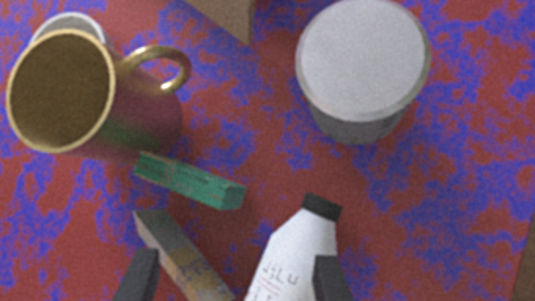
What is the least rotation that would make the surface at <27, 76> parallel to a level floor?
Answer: 90 degrees
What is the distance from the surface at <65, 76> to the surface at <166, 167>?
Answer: 11.6 cm
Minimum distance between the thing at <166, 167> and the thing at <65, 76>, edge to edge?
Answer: 0.7 cm
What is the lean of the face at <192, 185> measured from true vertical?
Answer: 90 degrees
